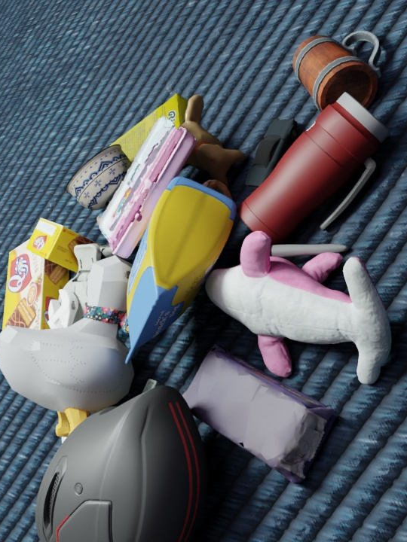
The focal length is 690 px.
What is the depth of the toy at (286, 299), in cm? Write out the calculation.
Edges: (209, 298), (380, 298)
Actual size: about 20.0 cm
Size in the image = 380 - 209 = 171 px
Distance from the camera = focal length * actual size / size in the image = 690 * 20.0 / 171 = 80.7 cm
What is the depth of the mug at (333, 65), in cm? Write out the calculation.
Edges: (292, 59), (384, 59)
Actual size: about 12.2 cm
Size in the image = 384 - 292 = 92 px
Distance from the camera = focal length * actual size / size in the image = 690 * 12.2 / 92 = 91.5 cm
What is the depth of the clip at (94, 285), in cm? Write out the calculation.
Edges: (77, 245), (77, 321)
Actual size: about 12.4 cm
Size in the image = 321 - 245 = 76 px
Distance from the camera = focal length * actual size / size in the image = 690 * 12.4 / 76 = 112.6 cm
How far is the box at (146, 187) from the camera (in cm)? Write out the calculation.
Edges: (184, 123), (110, 249)
Actual size: about 21.3 cm
Size in the image = sqrt((184 - 110)^2 + (249 - 123)^2) = 146 px
Distance from the camera = focal length * actual size / size in the image = 690 * 21.3 / 146 = 100.7 cm
